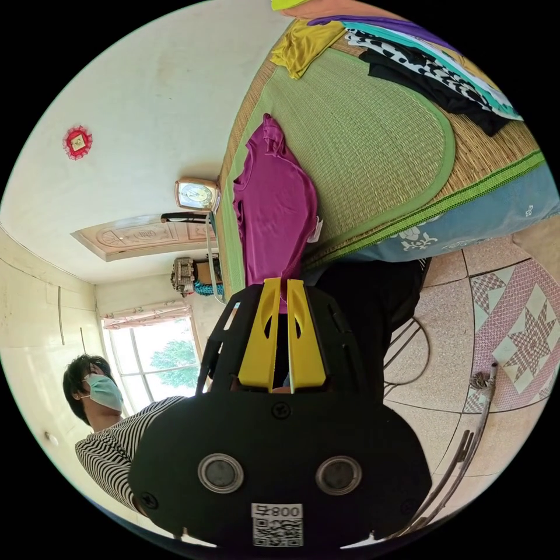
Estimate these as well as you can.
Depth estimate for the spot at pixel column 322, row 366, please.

0.06 m

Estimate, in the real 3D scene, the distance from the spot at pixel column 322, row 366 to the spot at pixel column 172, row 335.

3.98 m

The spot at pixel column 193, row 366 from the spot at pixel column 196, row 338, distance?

0.73 m

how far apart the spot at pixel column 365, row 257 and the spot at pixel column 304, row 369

0.27 m

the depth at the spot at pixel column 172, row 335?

3.03 m

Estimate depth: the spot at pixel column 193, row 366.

3.15 m

